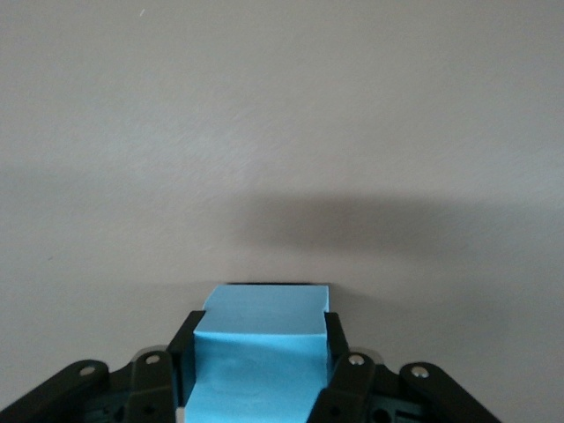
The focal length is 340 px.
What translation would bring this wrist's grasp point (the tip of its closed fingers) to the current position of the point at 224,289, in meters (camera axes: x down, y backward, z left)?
(-0.024, -0.014, 0.021)

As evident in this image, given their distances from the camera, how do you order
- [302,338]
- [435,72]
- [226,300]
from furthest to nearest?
[435,72], [226,300], [302,338]

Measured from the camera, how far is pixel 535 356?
195 millimetres

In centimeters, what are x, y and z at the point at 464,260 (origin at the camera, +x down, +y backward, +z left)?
(2.6, -19.2, -10.2)

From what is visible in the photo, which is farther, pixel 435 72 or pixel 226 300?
pixel 435 72

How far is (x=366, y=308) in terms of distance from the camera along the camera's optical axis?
0.648ft

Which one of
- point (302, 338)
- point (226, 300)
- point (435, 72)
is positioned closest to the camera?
point (302, 338)

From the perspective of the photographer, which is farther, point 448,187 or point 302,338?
point 448,187

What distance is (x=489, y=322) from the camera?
0.638 ft

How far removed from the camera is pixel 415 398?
10.0cm

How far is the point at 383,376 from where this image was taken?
0.113m

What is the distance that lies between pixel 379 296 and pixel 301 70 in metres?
0.135

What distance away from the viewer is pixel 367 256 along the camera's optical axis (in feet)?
0.640

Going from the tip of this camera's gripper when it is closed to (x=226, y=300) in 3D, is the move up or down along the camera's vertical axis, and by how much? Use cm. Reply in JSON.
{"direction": "up", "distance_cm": 2.2}

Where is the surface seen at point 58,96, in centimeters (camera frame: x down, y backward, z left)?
(-6.9, -19.7, 13.2)

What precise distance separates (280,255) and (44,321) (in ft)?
0.502

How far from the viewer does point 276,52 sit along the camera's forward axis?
189 millimetres

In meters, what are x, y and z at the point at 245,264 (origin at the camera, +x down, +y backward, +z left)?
(0.029, -0.199, 0.023)

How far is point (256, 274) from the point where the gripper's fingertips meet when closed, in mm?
45

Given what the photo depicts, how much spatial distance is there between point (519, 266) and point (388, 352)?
0.089m

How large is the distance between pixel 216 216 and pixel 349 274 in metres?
0.084

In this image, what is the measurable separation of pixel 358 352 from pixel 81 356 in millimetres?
181

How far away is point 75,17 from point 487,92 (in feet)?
0.770

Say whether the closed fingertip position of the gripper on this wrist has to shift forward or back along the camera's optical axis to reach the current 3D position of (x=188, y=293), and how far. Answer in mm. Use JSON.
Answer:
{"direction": "forward", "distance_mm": 38}

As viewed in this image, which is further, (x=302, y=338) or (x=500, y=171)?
(x=500, y=171)

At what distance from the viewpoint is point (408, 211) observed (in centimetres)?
19.2

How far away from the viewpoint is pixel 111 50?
0.635ft
